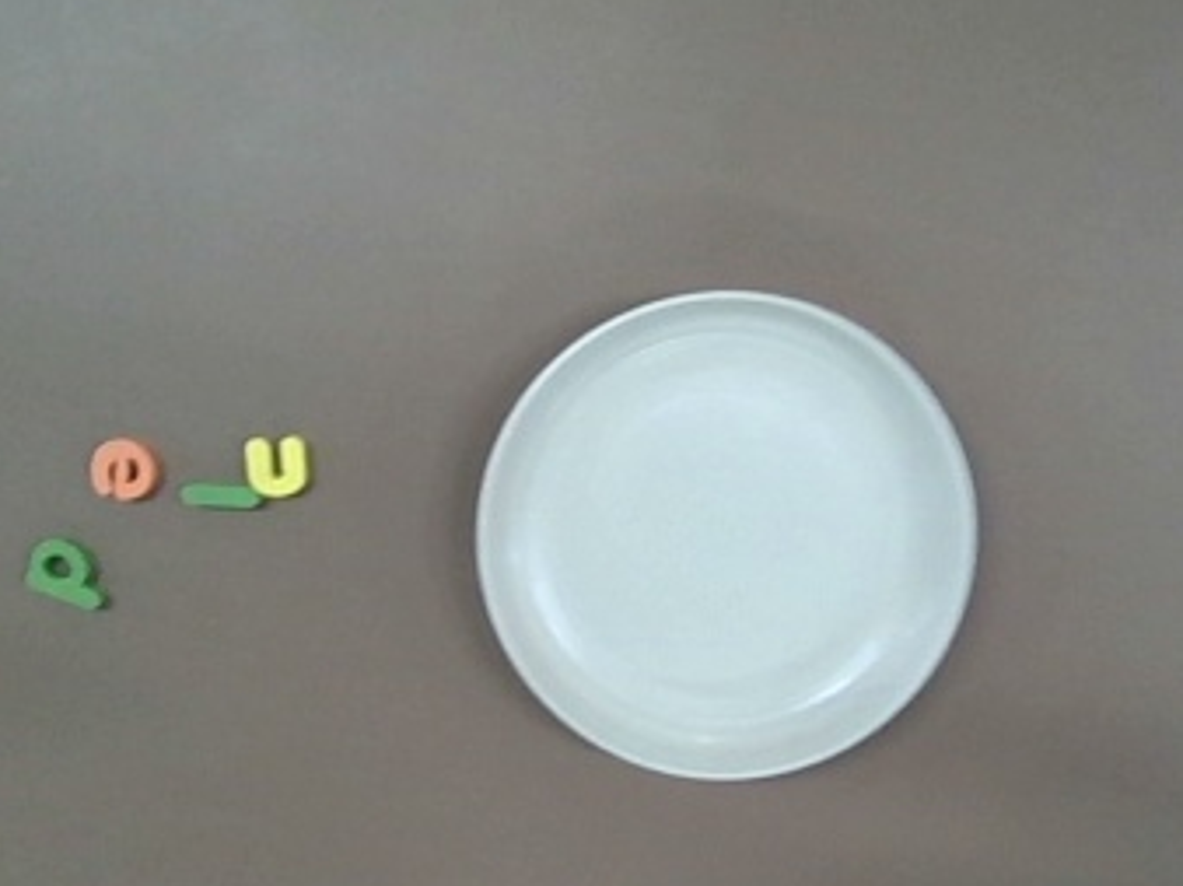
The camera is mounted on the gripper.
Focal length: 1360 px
**Question:** What would you say the width of the beige plate is? I need it in cm.
**Answer:** 20.2

